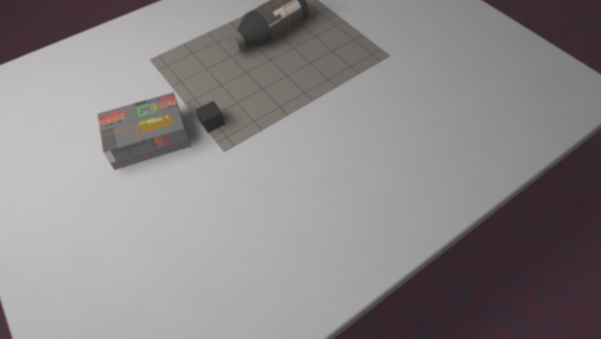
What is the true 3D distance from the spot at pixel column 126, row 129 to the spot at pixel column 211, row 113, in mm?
~115 millimeters

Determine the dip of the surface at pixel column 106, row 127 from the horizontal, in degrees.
~0 deg

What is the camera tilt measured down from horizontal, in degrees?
~56 deg

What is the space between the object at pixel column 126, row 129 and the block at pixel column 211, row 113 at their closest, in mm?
~22 millimeters

